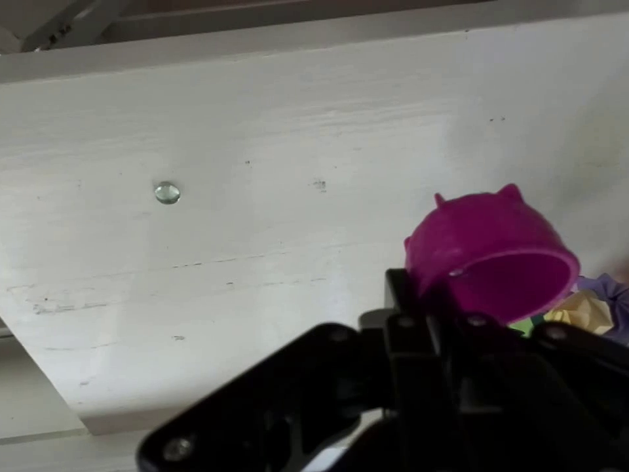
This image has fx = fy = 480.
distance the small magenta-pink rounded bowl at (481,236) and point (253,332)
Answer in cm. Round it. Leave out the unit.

40

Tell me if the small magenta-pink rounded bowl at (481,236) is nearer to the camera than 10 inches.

yes

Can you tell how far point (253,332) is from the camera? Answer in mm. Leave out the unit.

512

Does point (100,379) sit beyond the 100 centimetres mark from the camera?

no

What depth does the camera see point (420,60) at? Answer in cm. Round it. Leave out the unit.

34

